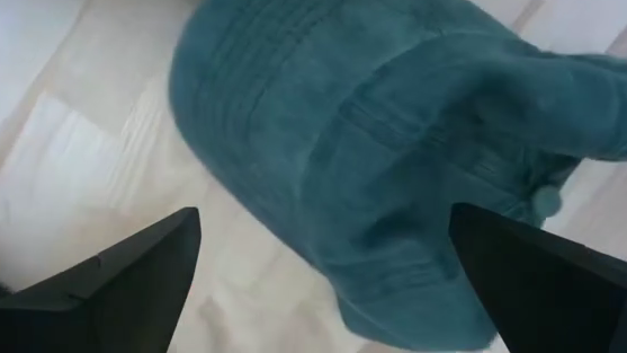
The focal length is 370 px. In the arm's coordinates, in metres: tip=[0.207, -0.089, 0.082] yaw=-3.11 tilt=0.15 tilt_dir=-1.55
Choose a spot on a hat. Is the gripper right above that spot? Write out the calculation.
Hat: pixel (370, 109)
Going straight down, the gripper lands at: (312, 179)
Gap right in the image ≈ 0.022 m
Gap up in the image ≈ 0.028 m
Image right, in the arm's axes = (cos(yaw), sin(yaw)) = (cos(-3.11), sin(-3.11)) = (-1.000, -0.032)
Image up, in the arm's axes = (-sin(yaw), cos(yaw)) = (0.032, -1.000)
Move = gap right × image right + gap up × image up = 0.022 × (-1.000, -0.032) + 0.028 × (0.032, -1.000) = (-0.021, -0.029) m
Goal = tip + move = (0.207, -0.089) + (-0.021, -0.029) = (0.186, -0.118) m
Length of the move = √((-0.021)² + (-0.029)²) = 0.036 m
Lined up (within 0.02 m)? 0.036 ≥ 0.02, so no
